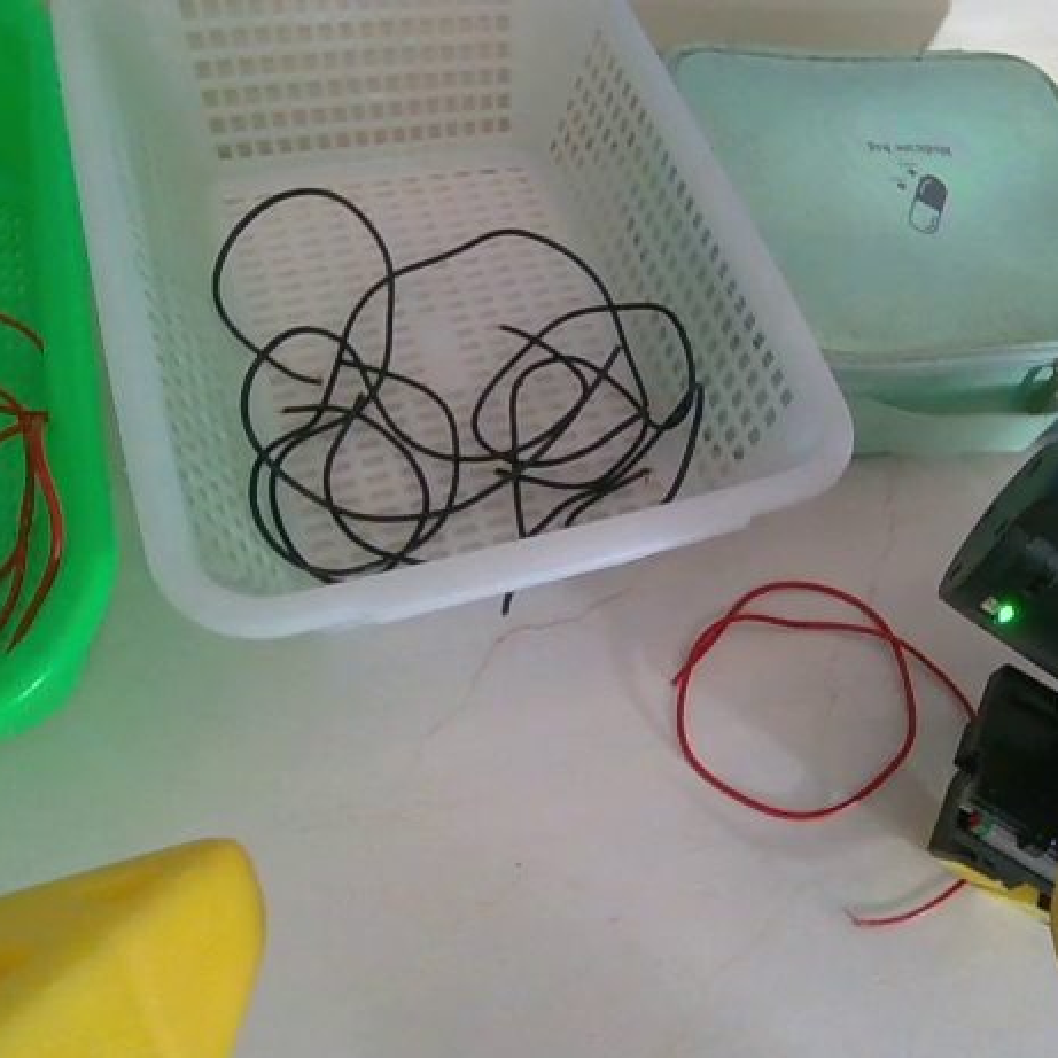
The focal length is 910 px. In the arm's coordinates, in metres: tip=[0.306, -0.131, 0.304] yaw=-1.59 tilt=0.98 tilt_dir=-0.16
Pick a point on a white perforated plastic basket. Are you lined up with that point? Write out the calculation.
White perforated plastic basket: pixel (760, 310)
Spot straight below the gripper: (499, 1014)
Offset right in the image ≈ 0.086 m
Offset up in the image ≈ 0.268 m
Image right, in the arm's axes = (cos(yaw), sin(yaw)) = (cos(-1.59), sin(-1.59)) = (-0.019, -1.000)
Image up, in the arm's axes = (-sin(yaw), cos(yaw)) = (1.000, -0.019)
Move = offset right · image right + offset up · image up = 0.086 · (-0.019, -1.000) + 0.268 · (1.000, -0.019) = (0.266, -0.091) m
New position = tip + move = (0.306, -0.131) + (0.266, -0.091) = (0.572, -0.222) m
Distance to move = √(0.266² + (-0.091)²) = 0.281 m
Lined up (within 0.02 m)? 0.281 ≥ 0.02, so no
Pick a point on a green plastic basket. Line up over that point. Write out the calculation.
Green plastic basket: pixel (79, 471)
Spot straight below the gripper: (499, 1014)
Offset right in the image ≈ -0.158 m
Offset up in the image ≈ 0.157 m
Image right, in the arm's axes = (cos(yaw), sin(yaw)) = (cos(-1.59), sin(-1.59)) = (-0.019, -1.000)
Image up, in the arm's axes = (-sin(yaw), cos(yaw)) = (1.000, -0.019)
Move = offset right · image right + offset up · image up = -0.158 · (-0.019, -1.000) + 0.157 · (1.000, -0.019) = (0.160, 0.155) m
New position = tip + move = (0.306, -0.131) + (0.160, 0.155) = (0.466, 0.024) m
Distance to move = √(0.160² + 0.155²) = 0.223 m
Lined up before the move (within 0.02 m)? 0.223 ≥ 0.02, so no
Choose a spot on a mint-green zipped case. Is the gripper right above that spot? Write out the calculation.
Mint-green zipped case: pixel (919, 230)
Spot straight below the gripper: (499, 1014)
Offset right in the image ≈ 0.179 m
Offset up in the image ≈ 0.351 m
Image right, in the arm's axes = (cos(yaw), sin(yaw)) = (cos(-1.59), sin(-1.59)) = (-0.019, -1.000)
Image up, in the arm's axes = (-sin(yaw), cos(yaw)) = (1.000, -0.019)
Move = offset right · image right + offset up · image up = 0.179 · (-0.019, -1.000) + 0.351 · (1.000, -0.019) = (0.348, -0.186) m
New position = tip + move = (0.306, -0.131) + (0.348, -0.186) = (0.654, -0.317) m
Distance to move = √(0.348² + (-0.186)²) = 0.395 m
Lined up (within 0.02 m)? 0.395 ≥ 0.02, so no
